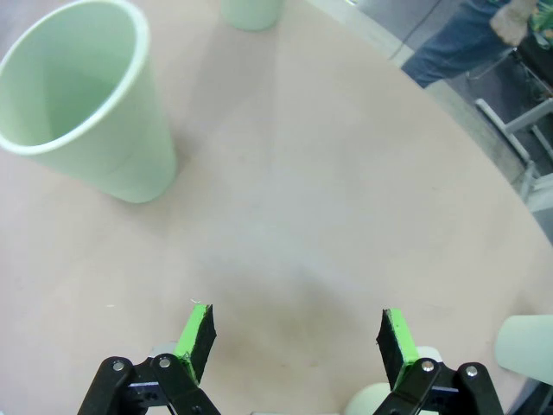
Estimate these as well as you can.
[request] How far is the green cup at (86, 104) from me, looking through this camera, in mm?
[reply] About 186 millimeters from the camera.
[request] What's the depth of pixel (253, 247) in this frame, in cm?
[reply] It's about 26.4 centimeters away.
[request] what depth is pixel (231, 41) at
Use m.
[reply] Estimated at 0.291 meters.
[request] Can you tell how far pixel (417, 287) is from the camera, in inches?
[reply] 11.0 inches.
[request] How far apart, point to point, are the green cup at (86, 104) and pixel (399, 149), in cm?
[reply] roughly 28.5 centimeters
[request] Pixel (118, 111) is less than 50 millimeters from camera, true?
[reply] no
